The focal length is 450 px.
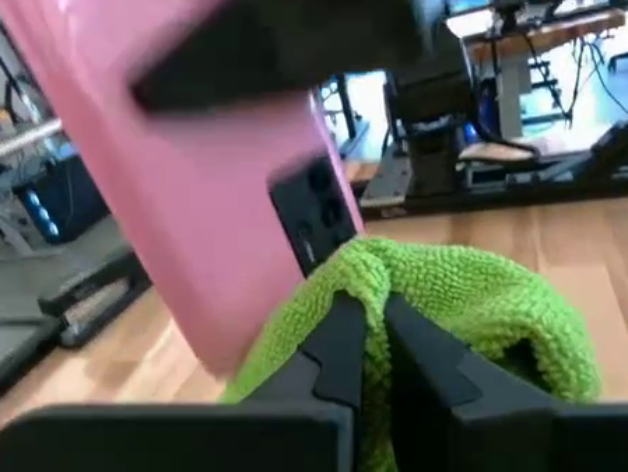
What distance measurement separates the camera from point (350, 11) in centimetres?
12.7

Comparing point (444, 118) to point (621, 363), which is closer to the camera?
point (621, 363)

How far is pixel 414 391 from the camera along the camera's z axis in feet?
0.233

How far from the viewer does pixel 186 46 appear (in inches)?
4.33

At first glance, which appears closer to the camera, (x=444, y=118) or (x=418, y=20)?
(x=418, y=20)

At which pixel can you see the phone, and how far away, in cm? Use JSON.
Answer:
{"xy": [181, 165], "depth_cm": 11.2}

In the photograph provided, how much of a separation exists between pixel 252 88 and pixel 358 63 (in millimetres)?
33

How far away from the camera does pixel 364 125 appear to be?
11.100ft

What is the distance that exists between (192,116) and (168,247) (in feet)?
0.107

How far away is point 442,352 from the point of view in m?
0.073

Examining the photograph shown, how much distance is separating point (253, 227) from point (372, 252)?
0.037 metres

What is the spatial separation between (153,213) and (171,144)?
1.7cm

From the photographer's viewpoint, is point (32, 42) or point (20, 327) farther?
point (20, 327)

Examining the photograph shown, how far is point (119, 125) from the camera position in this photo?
103 millimetres

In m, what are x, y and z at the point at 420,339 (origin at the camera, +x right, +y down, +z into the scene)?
(0.018, 0.018, 0.077)

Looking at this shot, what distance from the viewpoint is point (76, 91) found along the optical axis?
99 millimetres

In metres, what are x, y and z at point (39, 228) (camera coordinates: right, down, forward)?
(-1.941, -0.049, 3.263)

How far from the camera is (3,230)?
3204 mm
